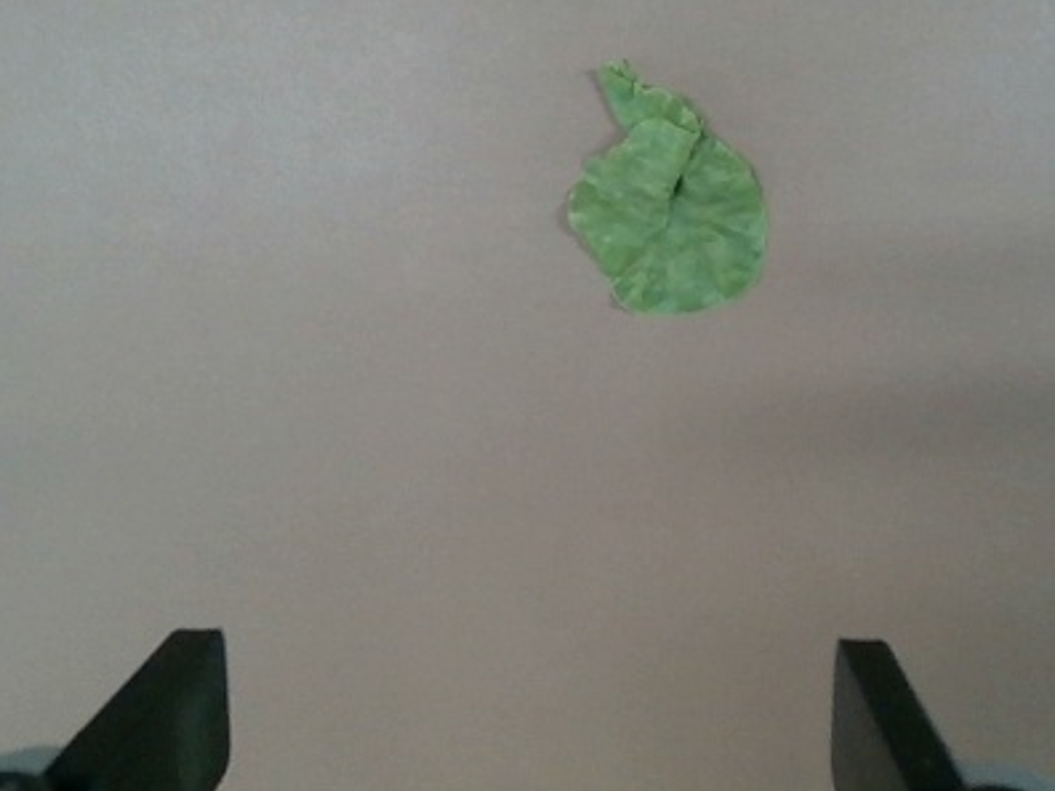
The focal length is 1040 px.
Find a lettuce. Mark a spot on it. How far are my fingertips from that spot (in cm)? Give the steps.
Where the fingertips would meet: pixel (532, 689), depth ≈ 16.4 cm
Lettuce: pixel (662, 209), depth ≈ 58.6 cm
Forward = object depth - fingertip depth = 58.6 - 16.4 = 42.2 cm
Right of the fingertips ≈ 4.7 cm
Down from the fingertips ≈ -11.3 cm
Straight-line distance = √(forward² + right² + down²) = √(42.2² + 4.7² + (-11.3)²) = 43.9 cm
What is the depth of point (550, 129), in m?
0.59
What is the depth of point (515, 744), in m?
0.63
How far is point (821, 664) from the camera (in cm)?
62.5
